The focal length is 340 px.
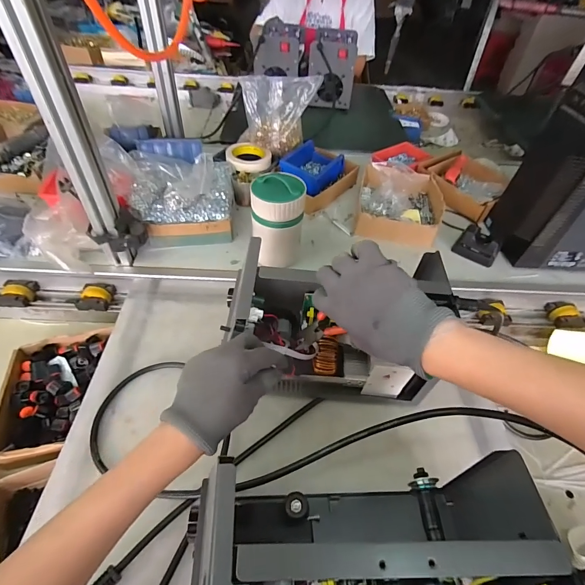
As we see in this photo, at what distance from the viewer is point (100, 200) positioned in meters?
0.54

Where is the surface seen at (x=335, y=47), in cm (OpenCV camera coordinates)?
(13.9, -79.3, 109.6)

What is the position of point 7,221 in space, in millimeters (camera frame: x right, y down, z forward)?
(-506, -127, 599)

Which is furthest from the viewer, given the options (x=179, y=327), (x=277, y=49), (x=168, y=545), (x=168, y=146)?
(x=277, y=49)

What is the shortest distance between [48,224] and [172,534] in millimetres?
568

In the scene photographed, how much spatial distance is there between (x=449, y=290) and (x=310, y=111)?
3.366 ft

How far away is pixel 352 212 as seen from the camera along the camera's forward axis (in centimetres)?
81.6

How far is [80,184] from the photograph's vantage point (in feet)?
1.68

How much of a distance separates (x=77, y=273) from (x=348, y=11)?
1.57m

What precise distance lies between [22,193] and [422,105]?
151.6 centimetres

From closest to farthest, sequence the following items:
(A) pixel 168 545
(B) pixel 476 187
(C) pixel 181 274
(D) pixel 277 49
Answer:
(A) pixel 168 545
(C) pixel 181 274
(B) pixel 476 187
(D) pixel 277 49

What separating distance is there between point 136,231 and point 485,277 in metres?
0.69

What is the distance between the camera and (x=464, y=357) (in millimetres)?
262

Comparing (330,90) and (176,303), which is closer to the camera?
(176,303)

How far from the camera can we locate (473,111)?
1485mm

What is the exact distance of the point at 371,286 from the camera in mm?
312

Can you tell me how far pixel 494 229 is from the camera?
776 mm

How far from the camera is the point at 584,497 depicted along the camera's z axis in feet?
1.59

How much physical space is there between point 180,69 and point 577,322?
170.0 cm

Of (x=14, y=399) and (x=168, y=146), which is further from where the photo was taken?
(x=168, y=146)

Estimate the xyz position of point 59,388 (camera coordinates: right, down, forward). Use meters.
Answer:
(-0.355, 0.147, 0.516)

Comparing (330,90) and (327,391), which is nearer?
(327,391)

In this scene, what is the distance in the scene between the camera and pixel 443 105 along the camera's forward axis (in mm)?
1529
